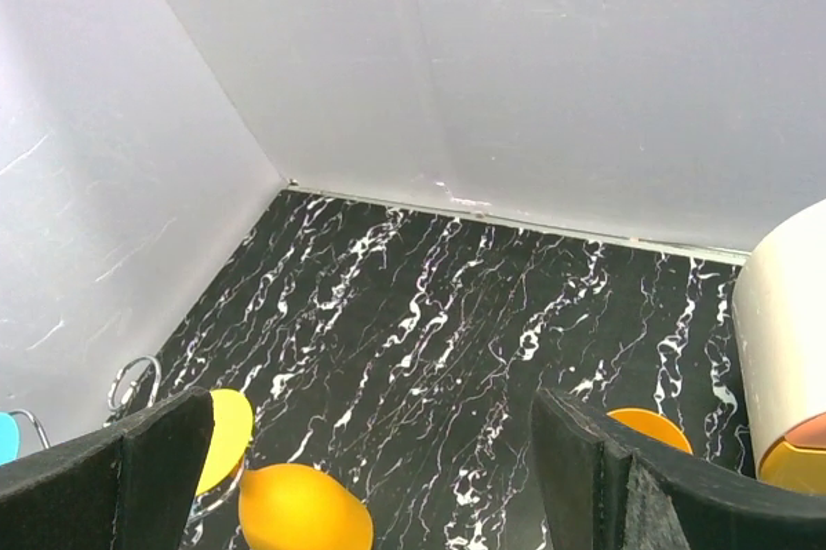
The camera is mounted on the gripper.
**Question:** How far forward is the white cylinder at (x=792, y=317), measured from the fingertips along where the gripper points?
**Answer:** 165 mm

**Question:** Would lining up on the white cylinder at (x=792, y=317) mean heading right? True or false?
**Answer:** True

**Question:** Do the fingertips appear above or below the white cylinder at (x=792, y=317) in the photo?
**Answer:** Below

